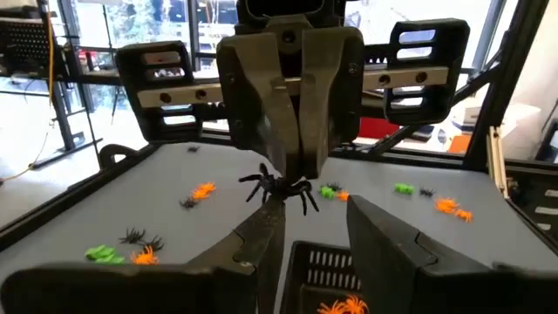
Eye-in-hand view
[request] Give me the depth of the surface at <94, 108>.
[reply] 128.0 inches
[request] Report the depth value at the surface at <60, 224>.
[reply] 15.7 inches
[request] Find which of the surface at <85, 135> and the surface at <457, 168> lies farther from the camera.
[reply] The surface at <85, 135>
[request] For the surface at <306, 134> and the surface at <414, 64>, whose distance to the camera is larger?
[reply] The surface at <414, 64>
[request] 40 inches: is the surface at <187, 227> farther than that from the camera? Write 1 for yes and 0 for no.
[reply] 0
[request] How far is the surface at <414, 64> from the surface at <187, 227>?
[reply] 14.2 inches
[request] Checking: how far is the surface at <85, 135> from the surface at <60, 224>?
[reply] 116.9 inches
[request] So how far is the surface at <457, 168> from the surface at <306, 134>?
[reply] 26.5 inches
